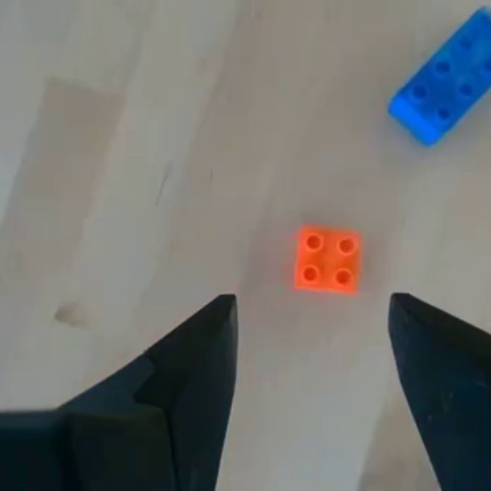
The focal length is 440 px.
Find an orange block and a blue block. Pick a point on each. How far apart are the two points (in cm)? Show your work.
Orange block: at (328, 246), depth ~ 22.4 cm
Blue block: at (473, 59), depth ~ 22.1 cm
Gap in the image plane ~ 11.9 cm
Depth gap = 22.4 - 22.1 = 0.3 cm
Distance = sqrt(gap in the image plane**2 + depth gap**2) = sqrt(11.9**2 + 0.3**2) = 11.9 cm
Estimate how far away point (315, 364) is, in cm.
24.0
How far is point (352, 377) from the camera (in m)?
0.239
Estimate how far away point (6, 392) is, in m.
0.247
